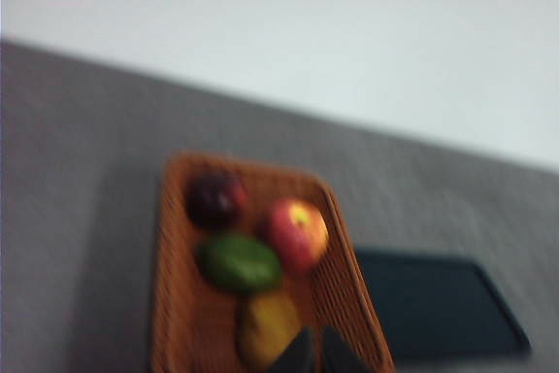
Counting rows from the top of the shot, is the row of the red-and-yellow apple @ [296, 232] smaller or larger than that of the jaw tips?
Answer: smaller
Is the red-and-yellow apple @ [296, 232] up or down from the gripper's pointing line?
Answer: down
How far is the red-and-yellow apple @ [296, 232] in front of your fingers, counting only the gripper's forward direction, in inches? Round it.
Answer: 12 inches
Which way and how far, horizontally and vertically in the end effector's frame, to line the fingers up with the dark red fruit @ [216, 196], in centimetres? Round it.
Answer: left 11 centimetres and down 5 centimetres
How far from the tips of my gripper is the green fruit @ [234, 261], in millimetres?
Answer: 294 millimetres
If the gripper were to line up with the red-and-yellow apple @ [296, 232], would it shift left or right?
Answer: left
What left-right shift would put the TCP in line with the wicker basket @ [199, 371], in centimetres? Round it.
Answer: left 10 centimetres
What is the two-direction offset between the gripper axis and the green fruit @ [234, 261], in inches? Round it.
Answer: left 3 inches and down 4 inches
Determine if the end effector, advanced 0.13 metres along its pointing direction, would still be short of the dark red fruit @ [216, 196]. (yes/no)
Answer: yes
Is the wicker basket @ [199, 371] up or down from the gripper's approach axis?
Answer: down
